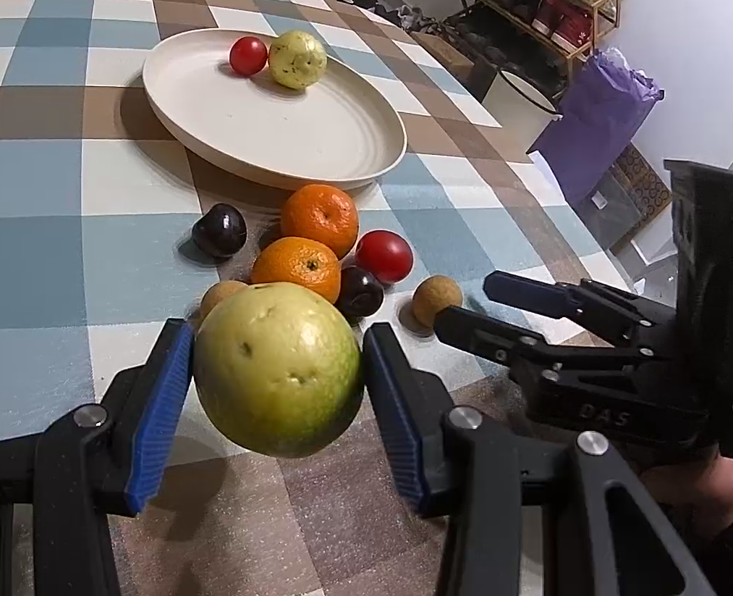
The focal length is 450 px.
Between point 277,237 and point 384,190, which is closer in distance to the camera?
point 277,237

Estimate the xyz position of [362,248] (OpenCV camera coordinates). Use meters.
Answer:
(-0.002, -0.027, 0.237)

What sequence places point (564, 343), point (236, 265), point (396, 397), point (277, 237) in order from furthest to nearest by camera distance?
point (564, 343) → point (277, 237) → point (236, 265) → point (396, 397)

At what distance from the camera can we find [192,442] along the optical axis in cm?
15.9

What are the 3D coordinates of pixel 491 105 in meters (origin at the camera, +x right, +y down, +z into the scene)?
(0.427, -0.594, 1.307)

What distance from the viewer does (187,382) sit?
0.11 metres

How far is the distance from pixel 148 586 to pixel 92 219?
17.3 cm

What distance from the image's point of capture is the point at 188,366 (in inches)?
4.41

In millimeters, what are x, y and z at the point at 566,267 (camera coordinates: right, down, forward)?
(179, -19, 367)

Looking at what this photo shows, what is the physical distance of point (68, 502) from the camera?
5.3 centimetres

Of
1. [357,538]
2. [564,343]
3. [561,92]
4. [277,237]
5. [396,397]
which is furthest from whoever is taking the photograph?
[561,92]

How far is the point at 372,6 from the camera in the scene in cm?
181.7

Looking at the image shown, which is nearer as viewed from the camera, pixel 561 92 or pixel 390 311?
pixel 390 311

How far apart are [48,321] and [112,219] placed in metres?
0.07

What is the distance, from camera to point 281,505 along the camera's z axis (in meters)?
0.16

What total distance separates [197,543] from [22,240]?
0.16 metres

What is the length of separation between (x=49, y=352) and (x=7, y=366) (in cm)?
2.0

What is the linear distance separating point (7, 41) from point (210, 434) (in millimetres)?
343

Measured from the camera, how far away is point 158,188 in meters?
0.22

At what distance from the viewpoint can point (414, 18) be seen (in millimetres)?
1822

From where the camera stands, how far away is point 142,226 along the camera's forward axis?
0.661 feet

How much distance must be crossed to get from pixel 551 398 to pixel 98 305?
0.623 feet

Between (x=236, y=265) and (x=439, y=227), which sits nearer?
(x=236, y=265)
